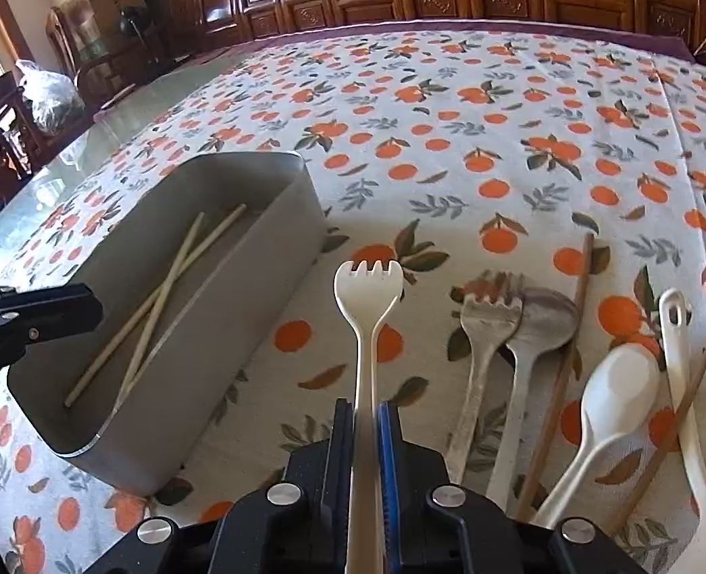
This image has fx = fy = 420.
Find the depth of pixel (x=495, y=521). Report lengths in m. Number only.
0.067
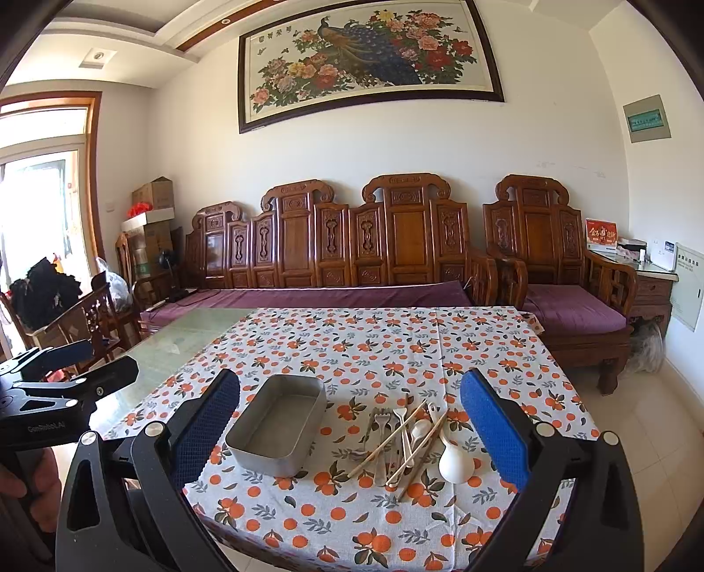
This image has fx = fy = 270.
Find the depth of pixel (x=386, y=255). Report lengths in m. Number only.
1.550
